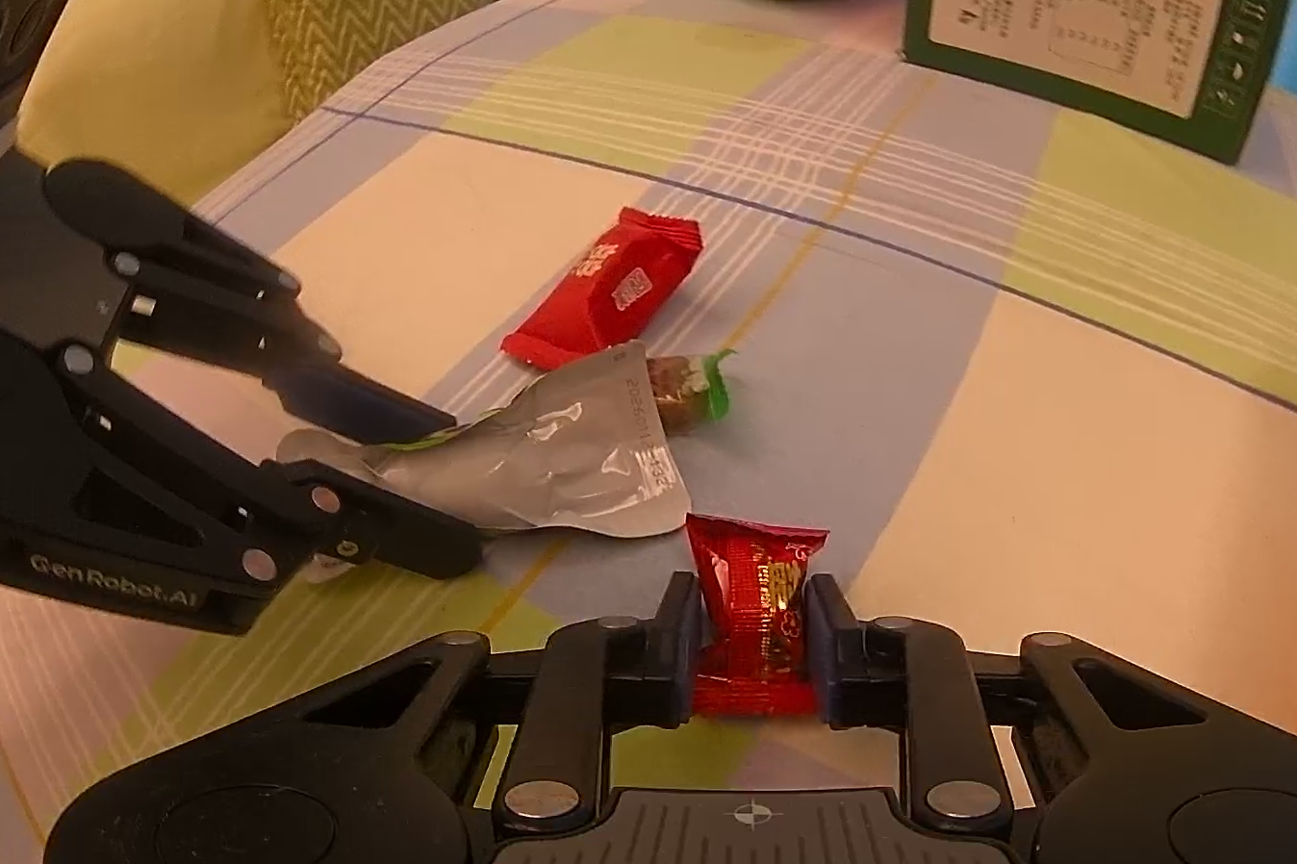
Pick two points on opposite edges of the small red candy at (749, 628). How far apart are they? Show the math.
True size ≈ 4.2 cm
Opposite edges: (743, 717), (757, 523)
Apparent size = √((757 − 743)² + (717 − 523)²) = 195 px
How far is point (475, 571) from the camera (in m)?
0.181
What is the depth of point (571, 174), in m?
0.303
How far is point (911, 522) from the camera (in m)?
0.188
